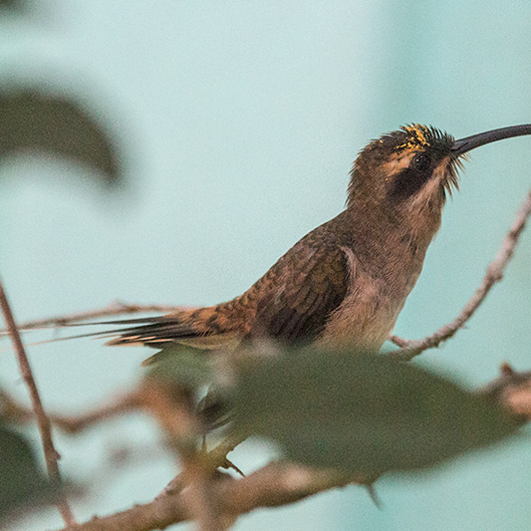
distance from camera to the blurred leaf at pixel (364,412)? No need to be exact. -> That's 20 cm.
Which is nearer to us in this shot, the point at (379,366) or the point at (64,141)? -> That's the point at (379,366).
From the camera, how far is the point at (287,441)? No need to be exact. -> It's 20 cm away.
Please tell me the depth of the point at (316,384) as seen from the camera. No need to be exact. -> Around 20 cm.
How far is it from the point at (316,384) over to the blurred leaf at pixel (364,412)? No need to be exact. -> That's roughly 1 cm.
